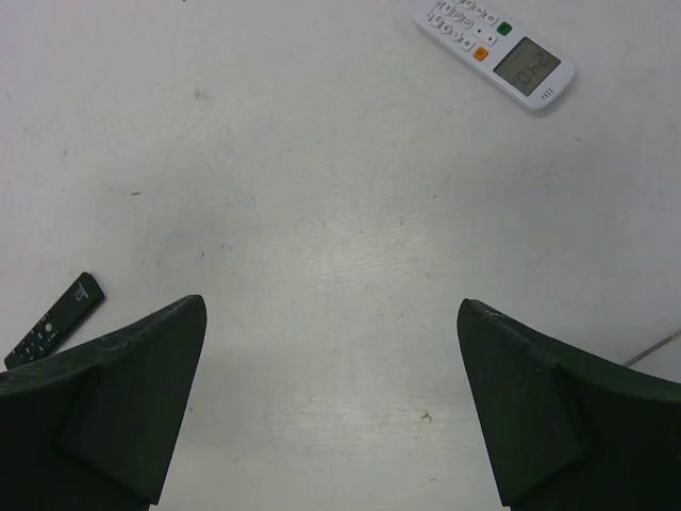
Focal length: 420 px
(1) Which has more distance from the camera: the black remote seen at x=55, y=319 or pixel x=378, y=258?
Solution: the black remote seen at x=55, y=319
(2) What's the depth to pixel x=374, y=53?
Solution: 38.7 cm
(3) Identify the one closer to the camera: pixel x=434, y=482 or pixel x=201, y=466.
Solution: pixel x=434, y=482
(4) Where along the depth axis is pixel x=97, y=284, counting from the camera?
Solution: 45.5 cm
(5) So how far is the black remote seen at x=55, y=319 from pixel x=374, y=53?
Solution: 43.8 cm
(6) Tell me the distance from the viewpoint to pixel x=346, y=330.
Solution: 37.2 cm
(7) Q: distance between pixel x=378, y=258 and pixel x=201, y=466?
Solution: 26.6 cm
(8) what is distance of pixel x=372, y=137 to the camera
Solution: 38.0 cm
